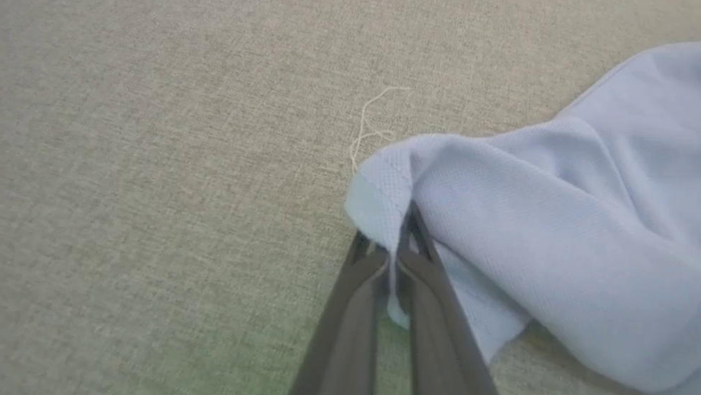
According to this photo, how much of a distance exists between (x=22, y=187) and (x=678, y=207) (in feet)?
0.83

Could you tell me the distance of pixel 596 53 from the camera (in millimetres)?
180

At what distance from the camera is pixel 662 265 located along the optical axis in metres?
0.10

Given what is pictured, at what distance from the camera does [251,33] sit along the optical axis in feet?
0.58

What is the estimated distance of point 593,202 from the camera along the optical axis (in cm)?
11.1

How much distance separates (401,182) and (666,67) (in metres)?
0.18

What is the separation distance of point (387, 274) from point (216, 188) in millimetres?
77

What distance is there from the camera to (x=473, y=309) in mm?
109

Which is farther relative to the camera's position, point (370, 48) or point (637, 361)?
point (370, 48)

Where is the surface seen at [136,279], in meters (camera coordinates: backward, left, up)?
(-0.116, 0.068, -0.026)

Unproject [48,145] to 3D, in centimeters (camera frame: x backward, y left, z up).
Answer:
(-14.0, 11.7, 2.0)

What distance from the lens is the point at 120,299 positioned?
0.11m

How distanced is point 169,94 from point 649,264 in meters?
0.19

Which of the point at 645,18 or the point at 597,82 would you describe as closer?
the point at 597,82

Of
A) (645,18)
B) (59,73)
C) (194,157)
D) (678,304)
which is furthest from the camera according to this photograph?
(645,18)

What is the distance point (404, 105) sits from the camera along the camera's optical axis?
0.15 m

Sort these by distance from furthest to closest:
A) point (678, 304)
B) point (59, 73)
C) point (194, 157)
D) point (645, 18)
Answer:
1. point (645, 18)
2. point (59, 73)
3. point (194, 157)
4. point (678, 304)

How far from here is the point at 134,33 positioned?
175mm

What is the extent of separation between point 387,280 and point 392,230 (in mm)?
12

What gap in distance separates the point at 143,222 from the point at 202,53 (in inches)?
3.48

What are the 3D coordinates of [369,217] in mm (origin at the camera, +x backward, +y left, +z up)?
(-93, -5, -5)

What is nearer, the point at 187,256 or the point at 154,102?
the point at 187,256

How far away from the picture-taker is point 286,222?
12.5 cm
